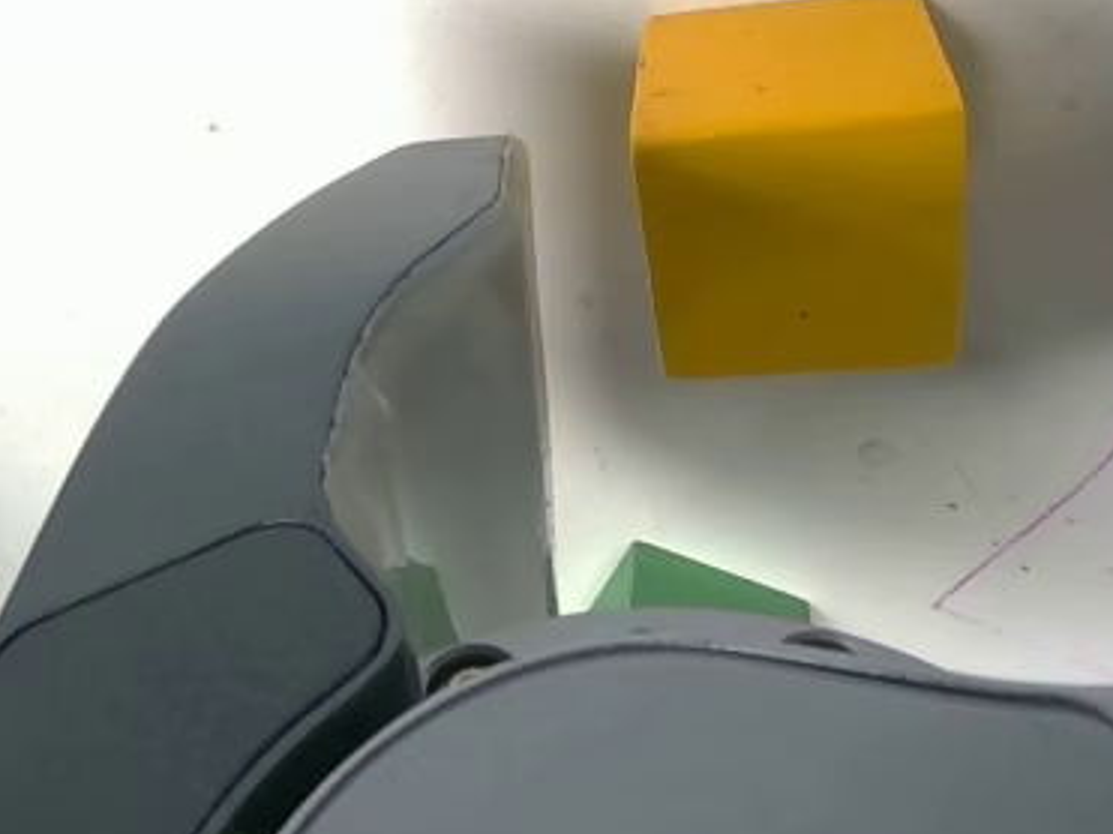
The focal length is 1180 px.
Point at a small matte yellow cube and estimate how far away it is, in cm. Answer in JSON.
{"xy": [799, 148], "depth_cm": 14.5}
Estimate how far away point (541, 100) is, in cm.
19.1
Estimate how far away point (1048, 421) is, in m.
0.21
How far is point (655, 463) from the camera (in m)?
0.23
